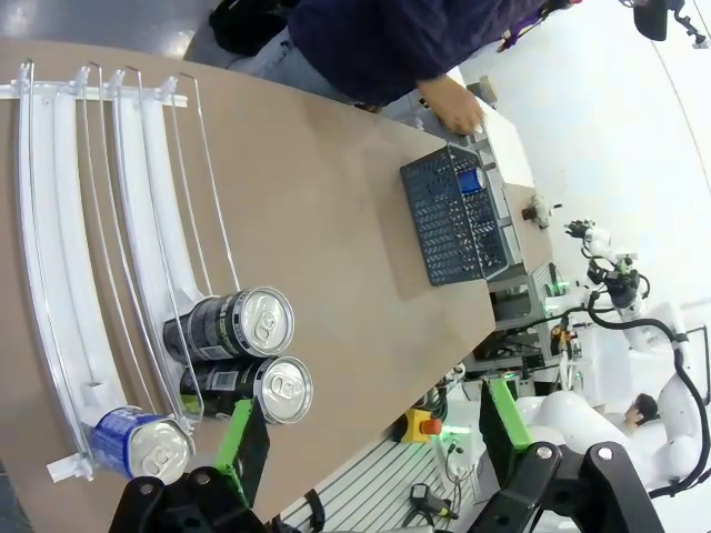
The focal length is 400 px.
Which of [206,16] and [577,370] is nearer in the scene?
[206,16]

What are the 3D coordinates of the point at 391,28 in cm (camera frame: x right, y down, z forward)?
(5.0, -44.8, 59.6)

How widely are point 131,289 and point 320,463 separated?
33.7 centimetres

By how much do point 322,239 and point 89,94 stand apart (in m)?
0.40

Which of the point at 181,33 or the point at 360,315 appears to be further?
the point at 181,33

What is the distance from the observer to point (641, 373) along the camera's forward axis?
111.64 inches

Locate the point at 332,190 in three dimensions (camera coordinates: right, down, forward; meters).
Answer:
(-0.051, -0.163, 0.660)

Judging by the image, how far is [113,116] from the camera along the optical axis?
359 mm

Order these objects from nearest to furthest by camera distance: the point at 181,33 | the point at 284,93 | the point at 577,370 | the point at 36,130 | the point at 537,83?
the point at 36,130 < the point at 284,93 < the point at 181,33 < the point at 577,370 < the point at 537,83

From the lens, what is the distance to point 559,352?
2685mm

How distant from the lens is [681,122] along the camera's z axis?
311.6 centimetres

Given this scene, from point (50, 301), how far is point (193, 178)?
229mm

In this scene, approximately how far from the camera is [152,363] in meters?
0.36

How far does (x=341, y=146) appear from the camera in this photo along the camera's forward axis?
70.8 centimetres

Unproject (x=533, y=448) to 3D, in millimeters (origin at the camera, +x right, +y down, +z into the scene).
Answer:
(48, 45, 100)

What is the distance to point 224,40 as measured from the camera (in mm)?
1621

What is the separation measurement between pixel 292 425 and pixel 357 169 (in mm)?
476

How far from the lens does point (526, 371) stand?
2.82 metres

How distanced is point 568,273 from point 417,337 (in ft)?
12.97

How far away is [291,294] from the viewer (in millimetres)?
541

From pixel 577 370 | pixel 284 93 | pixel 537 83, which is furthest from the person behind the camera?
pixel 537 83

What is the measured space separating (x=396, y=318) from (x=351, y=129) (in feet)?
1.24

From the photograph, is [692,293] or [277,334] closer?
[277,334]
